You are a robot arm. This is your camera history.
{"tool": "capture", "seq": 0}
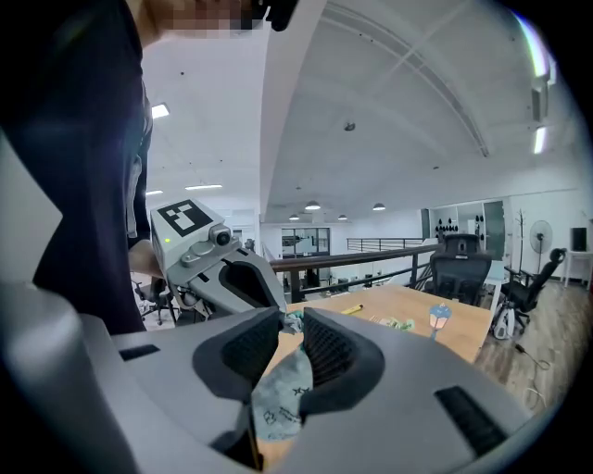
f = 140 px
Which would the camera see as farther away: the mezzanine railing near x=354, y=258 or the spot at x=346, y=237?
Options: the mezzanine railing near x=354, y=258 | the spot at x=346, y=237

the spot at x=346, y=237

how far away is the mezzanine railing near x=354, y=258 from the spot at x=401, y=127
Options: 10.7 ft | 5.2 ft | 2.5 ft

10.7 ft

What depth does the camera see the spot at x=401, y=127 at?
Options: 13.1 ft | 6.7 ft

6.7 ft

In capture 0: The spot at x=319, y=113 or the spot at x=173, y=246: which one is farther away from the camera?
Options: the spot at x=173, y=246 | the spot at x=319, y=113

the spot at x=319, y=113

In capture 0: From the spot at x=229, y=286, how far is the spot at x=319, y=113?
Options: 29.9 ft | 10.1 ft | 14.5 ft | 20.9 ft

10.1 ft

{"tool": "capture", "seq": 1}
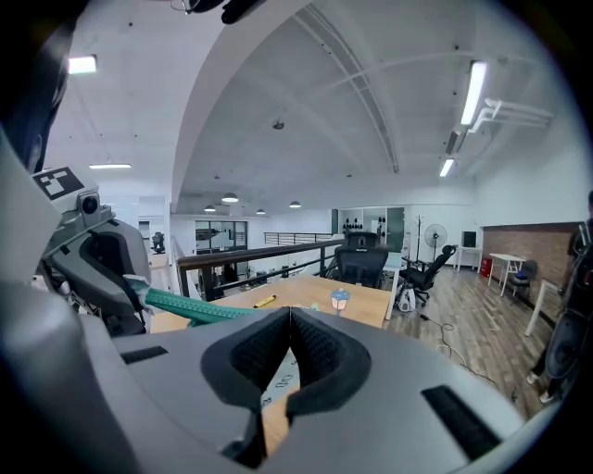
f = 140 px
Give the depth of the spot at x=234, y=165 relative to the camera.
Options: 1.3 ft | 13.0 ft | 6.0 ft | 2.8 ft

13.0 ft

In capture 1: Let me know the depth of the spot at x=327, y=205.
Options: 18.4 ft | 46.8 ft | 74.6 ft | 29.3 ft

18.4 ft

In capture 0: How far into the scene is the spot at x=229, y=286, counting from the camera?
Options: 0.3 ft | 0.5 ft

0.5 ft

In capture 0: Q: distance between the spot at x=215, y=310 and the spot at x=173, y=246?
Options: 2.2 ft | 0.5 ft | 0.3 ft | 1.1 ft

0.3 ft

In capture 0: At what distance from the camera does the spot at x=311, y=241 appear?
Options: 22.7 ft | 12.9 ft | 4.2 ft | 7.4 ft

22.7 ft

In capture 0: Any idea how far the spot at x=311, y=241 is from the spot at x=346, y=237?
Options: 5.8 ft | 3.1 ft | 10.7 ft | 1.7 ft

5.8 ft

